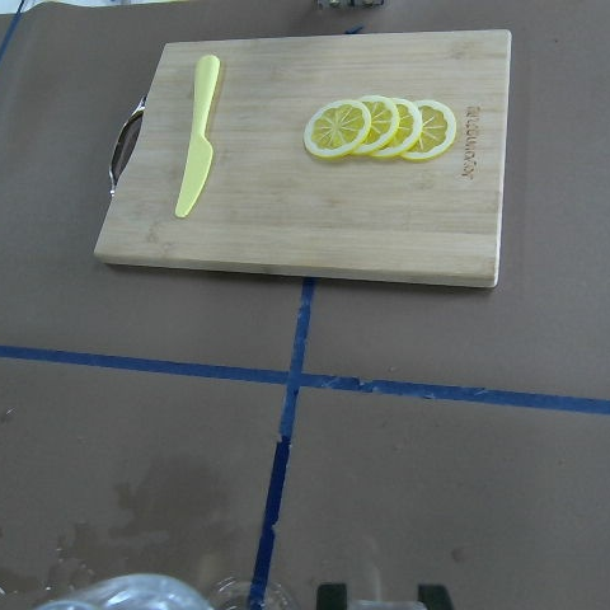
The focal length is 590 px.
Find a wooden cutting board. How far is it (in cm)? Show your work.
Pixel: (278, 210)
Edge pixels: (138, 139), (504, 159)
Size in the image = √((504 − 138)² + (159 − 139)²) = 367 px
True size ≈ 32.3 cm
Depth = focal length × true size ÷ size in the image = 590 × 32.3 ÷ 367 = 51.9 cm
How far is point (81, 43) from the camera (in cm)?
63.3
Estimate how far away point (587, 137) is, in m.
0.469
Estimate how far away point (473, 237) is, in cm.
43.7
